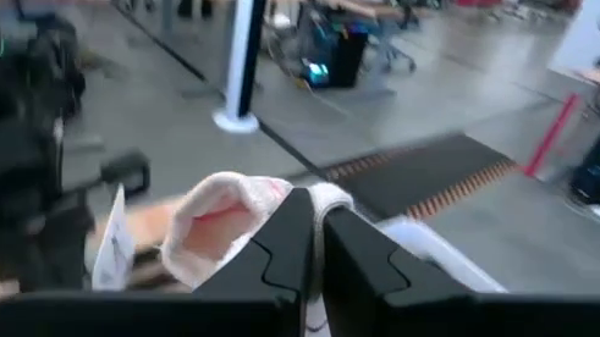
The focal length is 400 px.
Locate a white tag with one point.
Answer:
(111, 246)

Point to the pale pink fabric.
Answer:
[245, 206]

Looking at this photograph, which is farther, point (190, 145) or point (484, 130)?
point (484, 130)

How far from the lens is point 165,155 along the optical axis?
6.471ft

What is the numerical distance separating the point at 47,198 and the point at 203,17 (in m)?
4.151

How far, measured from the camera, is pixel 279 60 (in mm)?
3408

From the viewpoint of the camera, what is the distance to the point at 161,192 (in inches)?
68.15

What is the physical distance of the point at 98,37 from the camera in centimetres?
321.7

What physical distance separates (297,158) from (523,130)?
1.863 m

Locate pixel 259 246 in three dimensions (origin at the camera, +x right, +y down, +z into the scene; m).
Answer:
(-0.008, 0.014, 0.074)

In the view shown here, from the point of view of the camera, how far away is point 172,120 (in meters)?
2.283

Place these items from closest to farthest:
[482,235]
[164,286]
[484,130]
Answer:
[164,286], [482,235], [484,130]

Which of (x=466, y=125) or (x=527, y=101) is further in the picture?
(x=527, y=101)

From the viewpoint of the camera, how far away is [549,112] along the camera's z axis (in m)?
3.401

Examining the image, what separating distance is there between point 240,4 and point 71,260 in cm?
207.3

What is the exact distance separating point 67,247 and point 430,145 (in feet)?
8.162

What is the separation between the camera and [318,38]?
10.080 ft

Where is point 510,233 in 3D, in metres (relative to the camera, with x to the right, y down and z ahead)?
(0.970, 0.302, 1.929)

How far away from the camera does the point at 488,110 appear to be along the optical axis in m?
3.243
